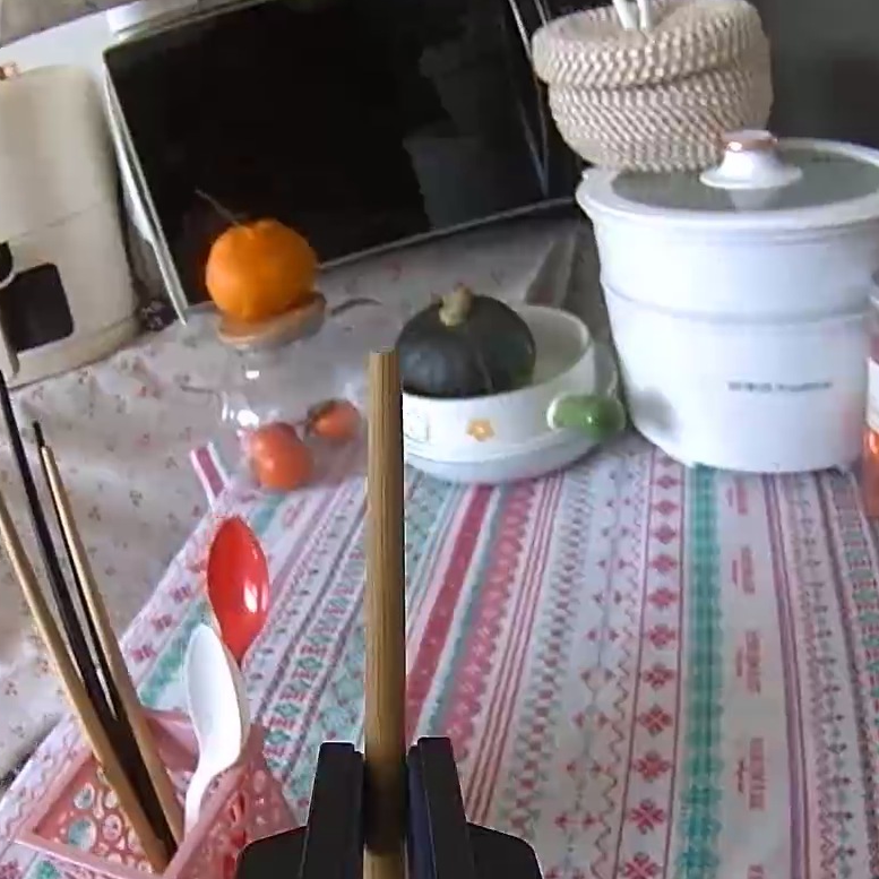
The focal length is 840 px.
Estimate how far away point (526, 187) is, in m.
0.717
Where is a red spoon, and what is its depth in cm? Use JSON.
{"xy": [233, 559], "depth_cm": 30.4}
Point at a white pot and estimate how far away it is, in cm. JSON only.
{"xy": [735, 274], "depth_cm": 42.8}
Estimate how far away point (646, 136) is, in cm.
49.6
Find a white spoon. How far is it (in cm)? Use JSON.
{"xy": [214, 682], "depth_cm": 28.3}
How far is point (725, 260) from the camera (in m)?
0.427
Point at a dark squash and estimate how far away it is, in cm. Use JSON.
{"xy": [466, 345], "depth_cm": 55.6}
